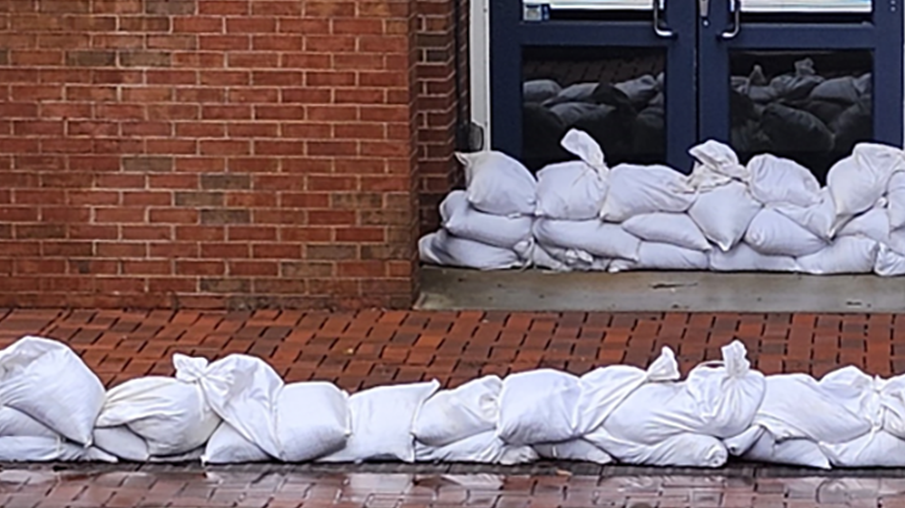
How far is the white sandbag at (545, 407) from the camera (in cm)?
1006.2
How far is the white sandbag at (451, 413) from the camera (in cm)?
1005.5
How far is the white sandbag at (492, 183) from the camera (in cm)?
1327.3
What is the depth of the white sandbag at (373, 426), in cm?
1003.1
